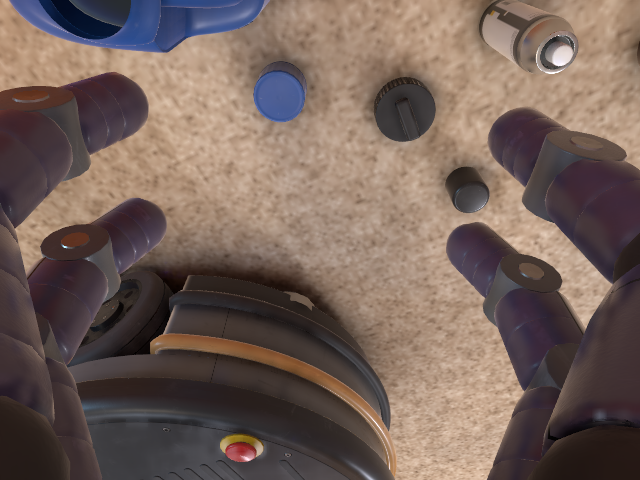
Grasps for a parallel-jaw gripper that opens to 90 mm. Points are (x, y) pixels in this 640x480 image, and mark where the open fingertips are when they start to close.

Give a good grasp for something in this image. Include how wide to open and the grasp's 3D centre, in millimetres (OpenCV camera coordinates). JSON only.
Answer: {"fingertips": [[248, 76], [313, 99]], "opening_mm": 78, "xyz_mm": [-44, -174, 503]}

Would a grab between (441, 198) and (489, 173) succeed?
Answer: Yes

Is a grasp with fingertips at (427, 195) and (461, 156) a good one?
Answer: No

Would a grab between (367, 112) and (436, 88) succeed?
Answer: Yes

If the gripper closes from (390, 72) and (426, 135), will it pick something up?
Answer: Yes

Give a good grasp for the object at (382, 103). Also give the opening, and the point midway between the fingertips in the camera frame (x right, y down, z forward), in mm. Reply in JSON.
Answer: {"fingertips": [[367, 125], [439, 89]], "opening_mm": 90, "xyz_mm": [97, -155, 515]}

